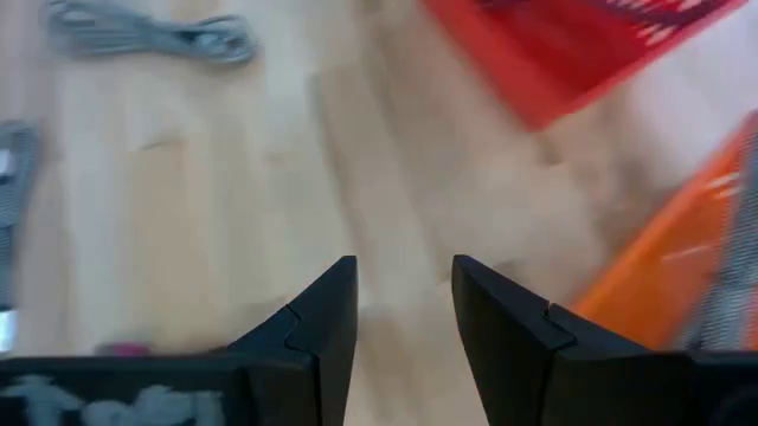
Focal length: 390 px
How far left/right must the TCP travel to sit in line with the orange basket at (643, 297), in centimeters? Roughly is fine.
Probably 12 centimeters right.

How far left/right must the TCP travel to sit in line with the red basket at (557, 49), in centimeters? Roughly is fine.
Probably 10 centimeters right.

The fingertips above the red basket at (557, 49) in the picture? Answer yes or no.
No.

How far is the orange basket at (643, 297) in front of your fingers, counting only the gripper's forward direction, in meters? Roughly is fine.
About 0.06 meters along the axis.

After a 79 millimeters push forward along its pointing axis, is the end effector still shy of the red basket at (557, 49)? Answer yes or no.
yes

